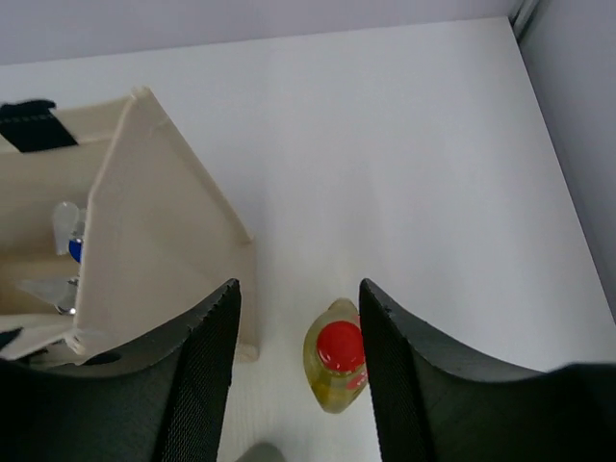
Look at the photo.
the point at x=509, y=301 depth (from camera) ... 16 inches
farther item, the point at x=124, y=240 vs the point at x=302, y=31 ... the point at x=302, y=31
closest between the point at x=307, y=47 and the point at x=324, y=295 ... the point at x=324, y=295
the point at x=307, y=47 ↔ the point at x=124, y=240 distance ... 18 inches
lens-to-point at x=219, y=110 distance ... 20 inches
the point at x=141, y=241 depth (from camera) ... 9 inches
